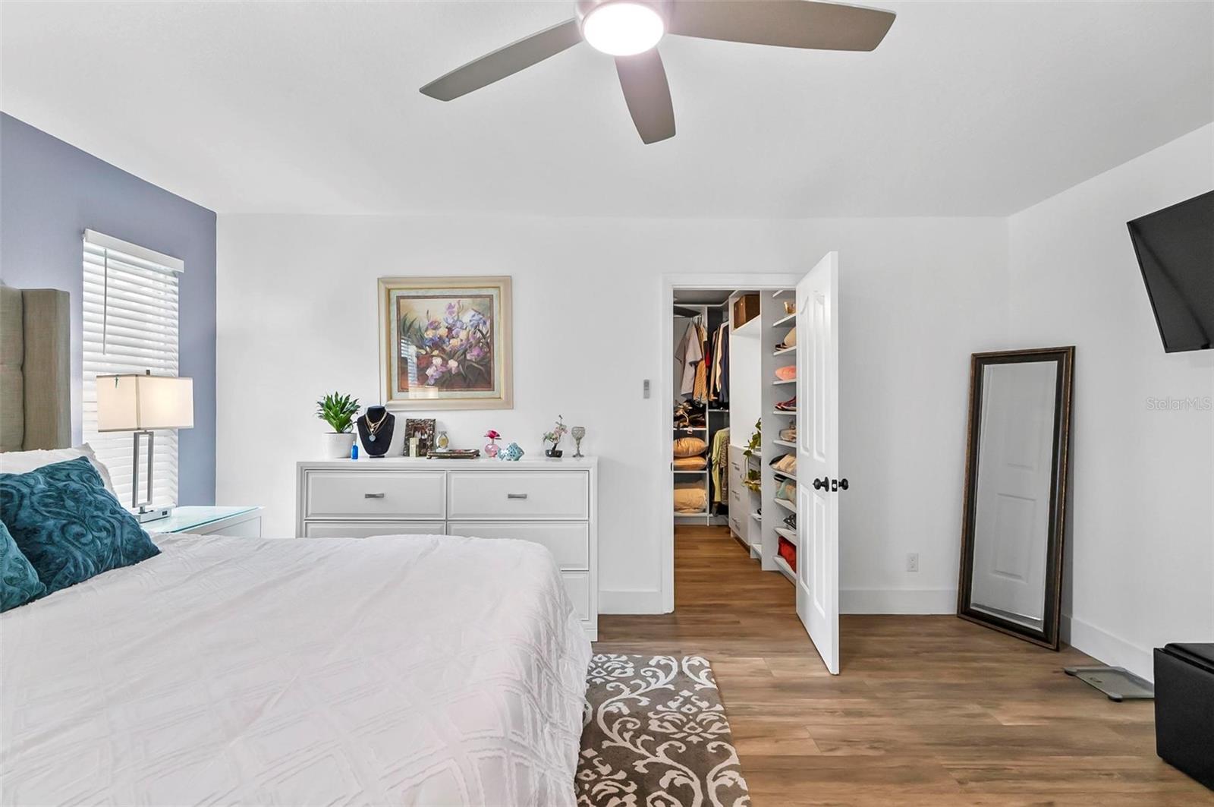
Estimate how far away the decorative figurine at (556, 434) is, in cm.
320.5
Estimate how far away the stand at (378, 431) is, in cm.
318.5
